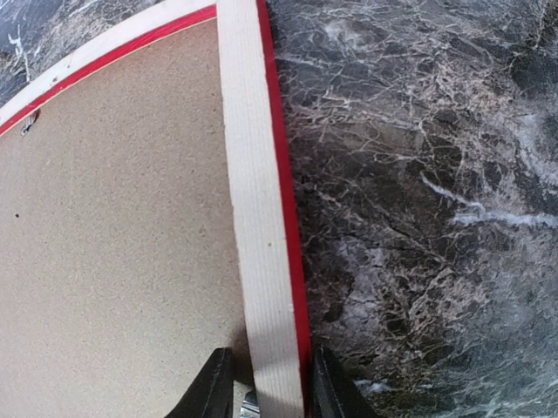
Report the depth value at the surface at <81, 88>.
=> 13.1 cm
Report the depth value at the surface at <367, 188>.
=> 9.8 cm
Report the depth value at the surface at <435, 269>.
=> 9.0 cm
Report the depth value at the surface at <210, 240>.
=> 10.6 cm
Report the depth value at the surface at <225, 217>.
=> 10.5 cm
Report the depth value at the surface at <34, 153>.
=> 13.9 cm
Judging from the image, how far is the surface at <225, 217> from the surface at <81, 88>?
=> 11.4 cm
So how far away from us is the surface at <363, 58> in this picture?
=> 10.0 cm
